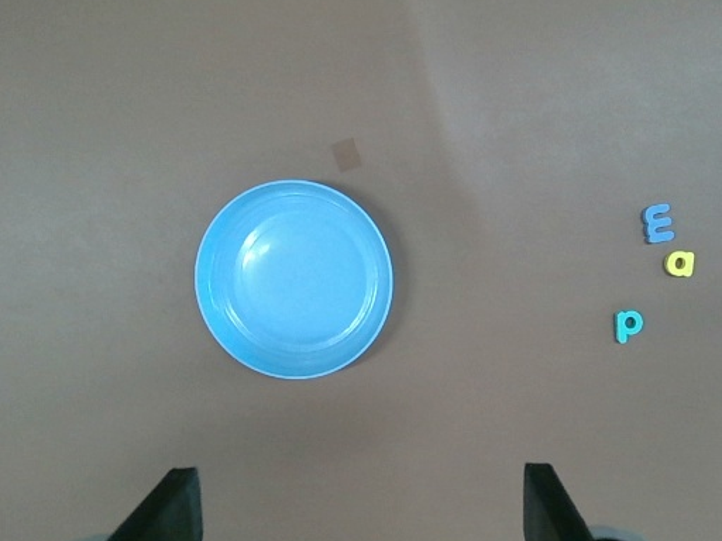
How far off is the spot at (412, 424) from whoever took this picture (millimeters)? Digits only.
568
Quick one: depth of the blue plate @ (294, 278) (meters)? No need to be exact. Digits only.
0.56
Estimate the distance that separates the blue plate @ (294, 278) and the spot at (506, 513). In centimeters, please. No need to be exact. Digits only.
33
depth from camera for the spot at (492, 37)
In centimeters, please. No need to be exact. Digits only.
52
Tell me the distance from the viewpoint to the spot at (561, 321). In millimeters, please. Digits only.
538
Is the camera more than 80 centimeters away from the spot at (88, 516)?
no
